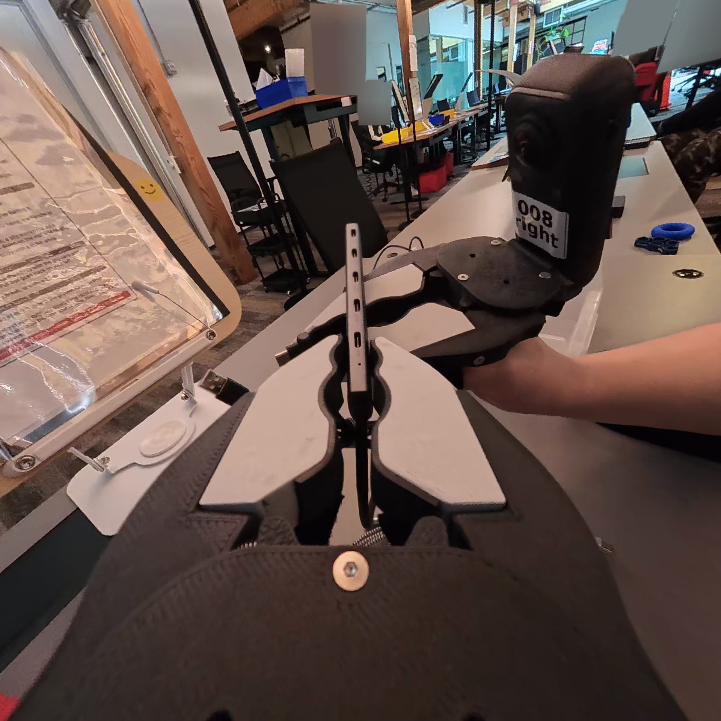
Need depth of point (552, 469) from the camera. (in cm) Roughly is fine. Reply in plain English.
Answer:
The distance from the camera to point (552, 469) is 29cm.
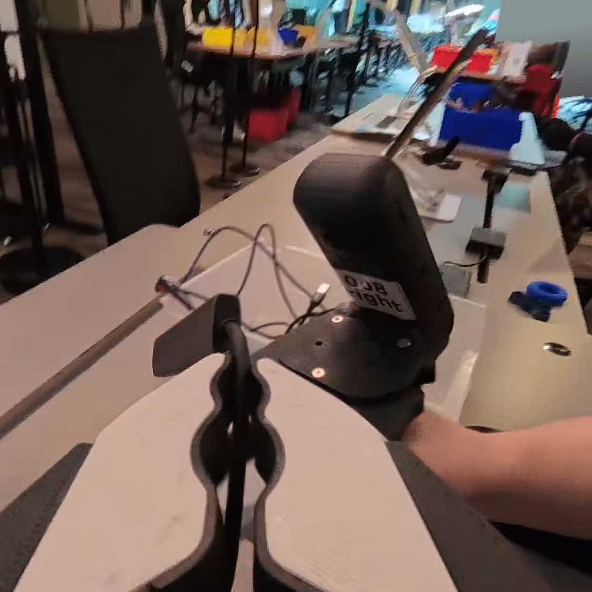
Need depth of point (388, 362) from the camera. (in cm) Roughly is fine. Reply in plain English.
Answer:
The distance from the camera to point (388, 362) is 22cm.
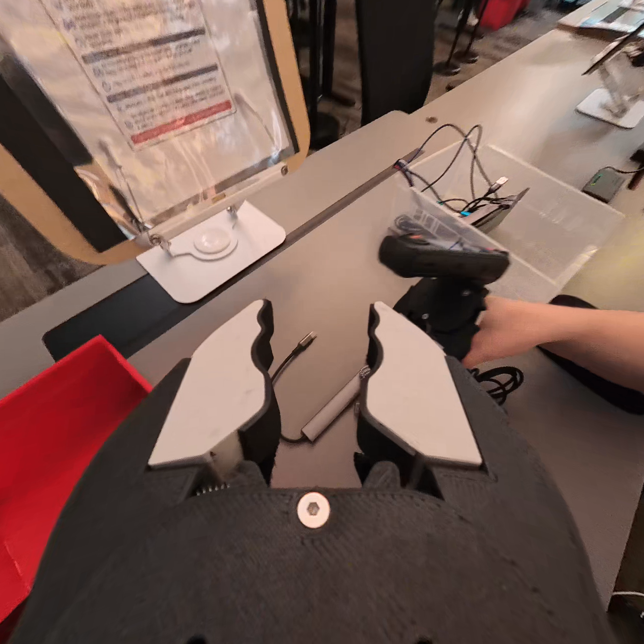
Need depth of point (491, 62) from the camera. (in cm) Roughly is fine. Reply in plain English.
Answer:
The distance from the camera to point (491, 62) is 271cm.
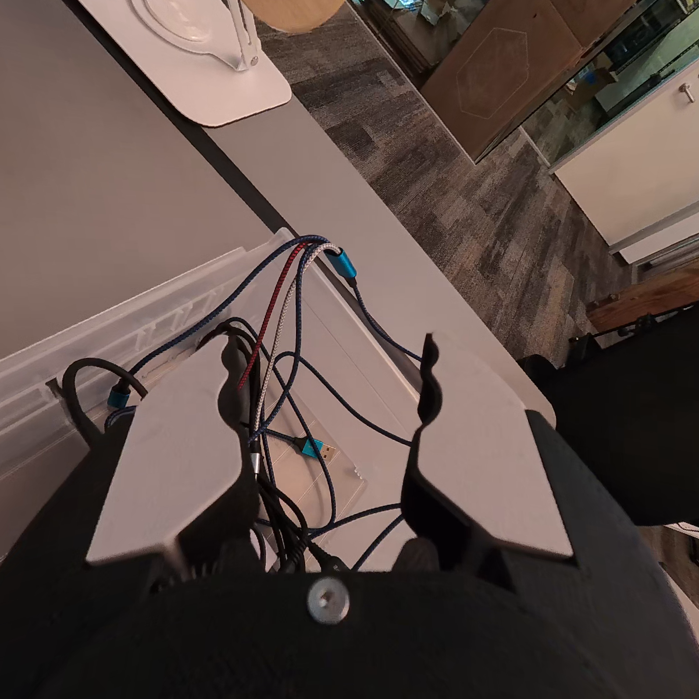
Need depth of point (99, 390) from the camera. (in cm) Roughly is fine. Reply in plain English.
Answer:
The distance from the camera to point (99, 390) is 20cm.
